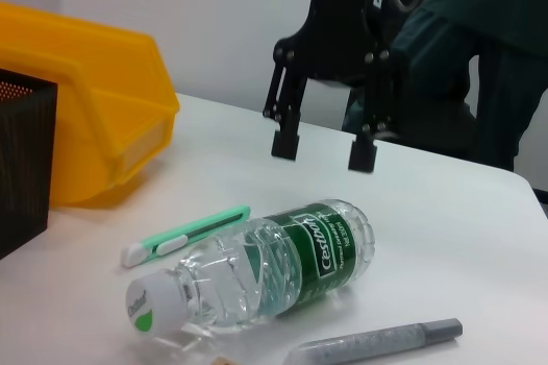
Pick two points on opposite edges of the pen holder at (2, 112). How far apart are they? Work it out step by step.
Real size ≈ 12.5 cm
Edges: (2, 70), (2, 257)
Size in pixels = 257 − 70 = 187 px
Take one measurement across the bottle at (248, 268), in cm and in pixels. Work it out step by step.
Real size ≈ 5.6 cm
Edges: (234, 225), (264, 316)
Size in pixels = √((264 − 234)² + (316 − 225)²) = 96 px
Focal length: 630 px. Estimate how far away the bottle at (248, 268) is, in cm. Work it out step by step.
Depth = focal length × real size ÷ size in pixels = 630 × 5.6 ÷ 96 = 36.8 cm
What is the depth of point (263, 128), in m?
0.763
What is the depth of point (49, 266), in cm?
41.7
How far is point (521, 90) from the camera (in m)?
1.499
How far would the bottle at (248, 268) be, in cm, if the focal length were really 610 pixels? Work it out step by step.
Depth = focal length × real size ÷ size in pixels = 610 × 5.6 ÷ 96 = 35.6 cm
